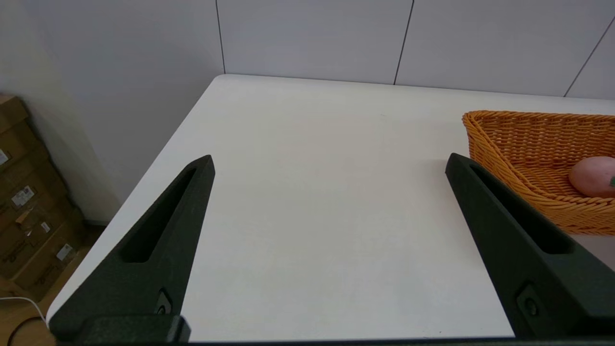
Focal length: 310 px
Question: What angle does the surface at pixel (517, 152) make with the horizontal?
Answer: 74°

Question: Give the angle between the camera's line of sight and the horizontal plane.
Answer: 39°

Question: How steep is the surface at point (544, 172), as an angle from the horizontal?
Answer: 6°

